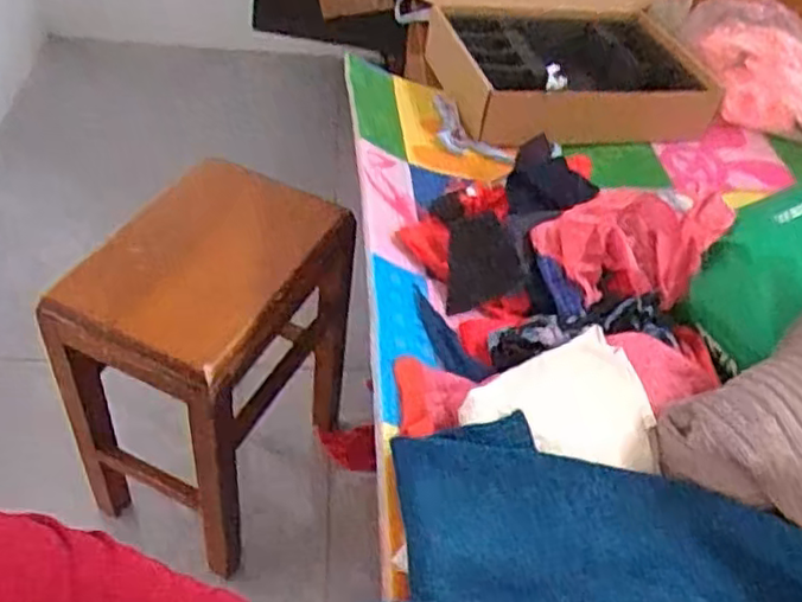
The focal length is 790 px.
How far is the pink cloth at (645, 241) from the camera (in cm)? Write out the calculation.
Endpoints: (531, 229), (719, 239)
Actual size ~ 19.9 cm
Size in the image = sqrt((719 - 531)**2 + (239 - 229)**2) = 188 px
Distance from the camera = focal length * actual size / size in the image = 790 * 19.9 / 188 = 83.6 cm
